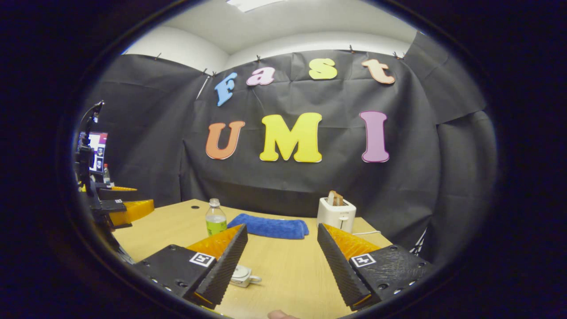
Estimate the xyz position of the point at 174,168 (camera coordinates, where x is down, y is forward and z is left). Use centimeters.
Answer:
(-4.5, 94.5, 84.5)

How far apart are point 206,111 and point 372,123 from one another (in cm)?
116.4

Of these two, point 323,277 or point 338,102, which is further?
point 338,102

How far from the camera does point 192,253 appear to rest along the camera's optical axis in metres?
0.068

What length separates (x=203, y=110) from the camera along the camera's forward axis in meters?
0.992

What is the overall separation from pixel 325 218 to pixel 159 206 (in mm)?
1160

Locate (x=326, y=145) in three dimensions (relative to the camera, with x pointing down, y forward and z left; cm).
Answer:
(-15.5, 67.4, -22.4)

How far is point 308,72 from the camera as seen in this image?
73.4 cm

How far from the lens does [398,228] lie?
522mm

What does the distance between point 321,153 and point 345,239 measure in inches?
24.47

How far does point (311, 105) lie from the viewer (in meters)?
0.715

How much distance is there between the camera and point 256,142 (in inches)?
32.37

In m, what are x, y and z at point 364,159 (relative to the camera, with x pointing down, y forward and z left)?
(-0.072, 0.590, -0.384)

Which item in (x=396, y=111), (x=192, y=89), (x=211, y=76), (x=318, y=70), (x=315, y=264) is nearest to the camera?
(x=315, y=264)

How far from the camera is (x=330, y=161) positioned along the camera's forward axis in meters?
0.666

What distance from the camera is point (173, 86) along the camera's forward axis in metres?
0.767

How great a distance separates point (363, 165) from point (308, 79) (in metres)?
0.673

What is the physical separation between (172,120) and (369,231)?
1511mm

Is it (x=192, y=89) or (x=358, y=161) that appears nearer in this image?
(x=358, y=161)

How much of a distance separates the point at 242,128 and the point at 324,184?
622 millimetres

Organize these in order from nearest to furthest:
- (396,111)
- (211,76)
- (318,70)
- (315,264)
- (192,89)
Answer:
(315,264)
(396,111)
(318,70)
(192,89)
(211,76)

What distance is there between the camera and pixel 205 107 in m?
0.995

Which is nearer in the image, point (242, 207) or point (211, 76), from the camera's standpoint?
point (242, 207)
